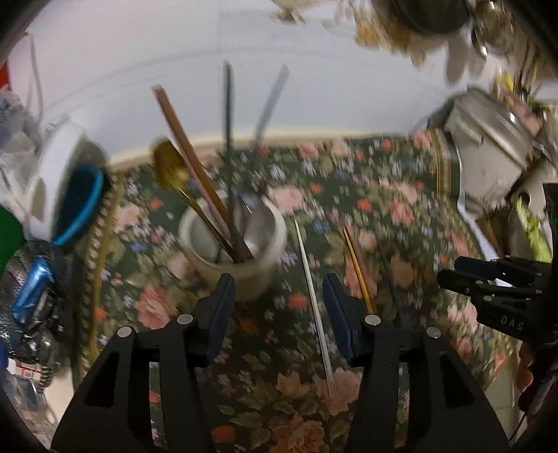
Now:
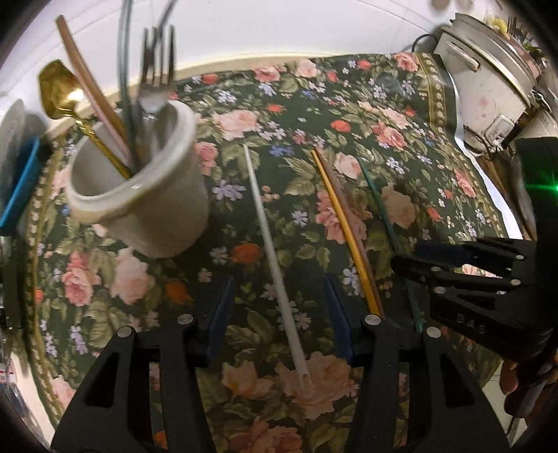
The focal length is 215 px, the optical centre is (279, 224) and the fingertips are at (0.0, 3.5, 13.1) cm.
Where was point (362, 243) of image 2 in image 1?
[374, 298]
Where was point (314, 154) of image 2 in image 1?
[344, 230]
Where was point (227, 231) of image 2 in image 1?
[285, 287]
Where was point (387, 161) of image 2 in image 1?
[397, 236]
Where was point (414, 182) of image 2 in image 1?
[415, 252]
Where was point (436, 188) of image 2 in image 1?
[433, 255]
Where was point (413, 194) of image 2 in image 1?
[413, 261]
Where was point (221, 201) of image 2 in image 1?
[280, 265]
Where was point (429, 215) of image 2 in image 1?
[424, 277]
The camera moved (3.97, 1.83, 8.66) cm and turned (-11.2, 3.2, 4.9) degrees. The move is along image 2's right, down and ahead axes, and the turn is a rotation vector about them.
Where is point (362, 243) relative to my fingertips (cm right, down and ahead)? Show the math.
In image 1: (374, 298)
Lens distortion: too large to triangulate
Depth by eye ≈ 18.3 cm
Right of the camera ≈ 7.5 cm
Down from the camera ≈ 1.7 cm
Offset = (right, down, depth) - fingertips = (7.5, 1.7, 18.3) - (0.0, 3.5, 13.1) = (7.5, -1.8, 5.2) cm
Would the fingertips close on that exact spot? no
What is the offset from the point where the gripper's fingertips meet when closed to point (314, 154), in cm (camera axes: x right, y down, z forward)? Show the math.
In image 1: (344, 230)
Lens distortion: too large to triangulate
Depth by eye ≈ 22.1 cm
Right of the camera ≈ 3.7 cm
Down from the camera ≈ -7.6 cm
Offset = (right, down, depth) - fingertips = (3.7, -7.6, 22.1) - (0.0, 3.5, 13.1) = (3.7, -11.1, 9.0) cm
Would the fingertips close on that exact spot? no
